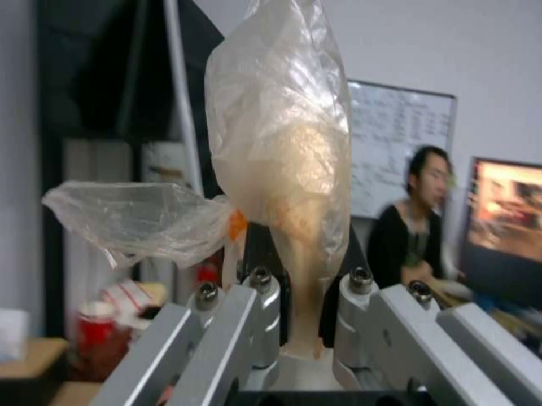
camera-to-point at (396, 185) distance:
7.3 ft
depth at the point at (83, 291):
2.2 ft
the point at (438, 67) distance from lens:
7.0 ft
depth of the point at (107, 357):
2.2 ft
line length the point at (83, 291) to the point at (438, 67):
8.2 ft
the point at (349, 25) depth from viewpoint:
7.4 ft
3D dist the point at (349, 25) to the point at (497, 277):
5.7 ft
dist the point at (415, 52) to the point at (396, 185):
2.7 ft
